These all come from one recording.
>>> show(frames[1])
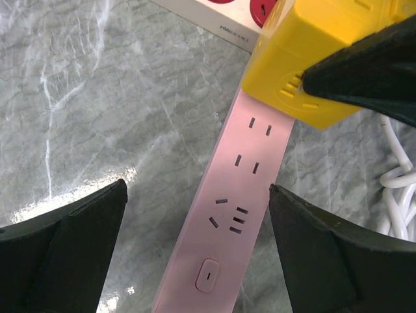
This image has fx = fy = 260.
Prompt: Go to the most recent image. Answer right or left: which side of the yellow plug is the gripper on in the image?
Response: Left.

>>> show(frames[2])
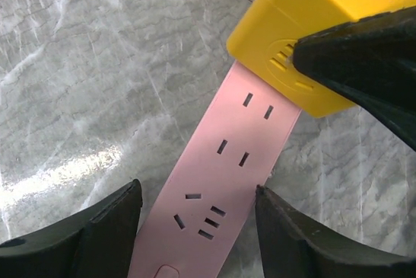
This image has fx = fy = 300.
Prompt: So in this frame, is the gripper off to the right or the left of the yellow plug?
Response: Left.

